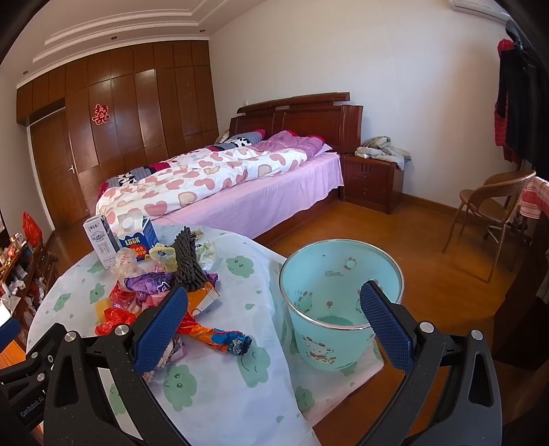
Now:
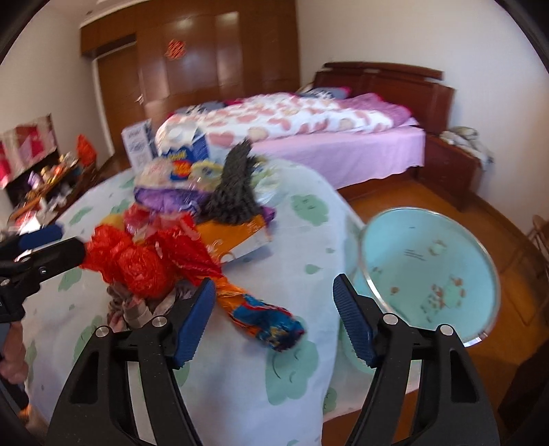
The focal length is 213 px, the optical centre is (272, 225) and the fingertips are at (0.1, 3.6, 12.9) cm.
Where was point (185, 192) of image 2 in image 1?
[156, 275]
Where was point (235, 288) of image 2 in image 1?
[206, 328]
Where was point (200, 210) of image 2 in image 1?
[169, 286]
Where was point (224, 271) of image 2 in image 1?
[196, 320]
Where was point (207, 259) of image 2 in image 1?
[184, 315]
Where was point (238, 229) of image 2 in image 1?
[197, 293]
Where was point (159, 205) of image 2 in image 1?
[144, 288]
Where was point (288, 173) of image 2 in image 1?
[220, 241]
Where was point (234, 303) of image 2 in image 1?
[209, 335]
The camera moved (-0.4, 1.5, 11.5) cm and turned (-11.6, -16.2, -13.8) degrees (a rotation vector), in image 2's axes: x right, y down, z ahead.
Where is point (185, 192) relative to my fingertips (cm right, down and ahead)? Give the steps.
In image 1: (156, 275)
Lens distortion: too large to triangulate
Depth by eye ≈ 19.9 cm
Right of the camera ≈ -8.7 cm
Down from the camera ≈ -3.2 cm
From the fingertips = (right, down, depth) - fingertips = (-8.7, -3.2, 19.9) - (0.1, 3.6, 12.9) = (-8.8, -6.8, 7.0) cm
Between the fingers? no
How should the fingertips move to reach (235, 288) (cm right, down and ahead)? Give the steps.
In image 1: (206, 328)
Lens distortion: too large to triangulate
Depth by eye ≈ 15.4 cm
Right of the camera ≈ -2.8 cm
Down from the camera ≈ 4.8 cm
From the fingertips = (right, down, depth) - fingertips = (-2.8, 4.8, 15.4) - (0.1, 3.6, 12.9) = (-2.9, 1.2, 2.5) cm
Between the fingers? no
